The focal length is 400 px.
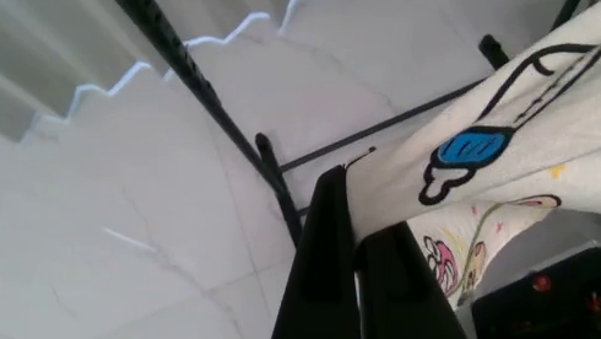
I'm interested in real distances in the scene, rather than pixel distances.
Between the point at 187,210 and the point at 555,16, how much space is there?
3.873ft

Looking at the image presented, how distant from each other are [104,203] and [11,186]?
330 mm

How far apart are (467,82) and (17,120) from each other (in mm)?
1363

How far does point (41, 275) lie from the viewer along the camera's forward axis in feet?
3.648

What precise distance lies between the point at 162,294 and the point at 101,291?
6.82 inches

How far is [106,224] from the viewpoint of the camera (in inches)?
45.19

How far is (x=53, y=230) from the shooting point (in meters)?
1.165

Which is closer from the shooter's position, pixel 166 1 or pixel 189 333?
pixel 189 333

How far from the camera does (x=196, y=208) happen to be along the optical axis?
1127 millimetres

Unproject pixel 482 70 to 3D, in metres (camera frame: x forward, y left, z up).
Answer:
(1.124, -0.514, 0.277)

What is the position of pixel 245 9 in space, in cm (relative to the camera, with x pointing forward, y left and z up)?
(128.4, 16.9, 50.0)

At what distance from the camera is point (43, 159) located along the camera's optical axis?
126.7 centimetres

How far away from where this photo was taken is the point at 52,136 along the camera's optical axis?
1.293 m

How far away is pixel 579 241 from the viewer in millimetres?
705

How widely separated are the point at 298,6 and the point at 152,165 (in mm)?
686

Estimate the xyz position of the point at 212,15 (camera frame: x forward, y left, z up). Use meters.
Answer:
(1.255, 0.266, 0.469)

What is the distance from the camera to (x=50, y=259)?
112.8 centimetres

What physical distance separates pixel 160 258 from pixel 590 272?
979 millimetres

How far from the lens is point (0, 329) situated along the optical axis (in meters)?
1.067
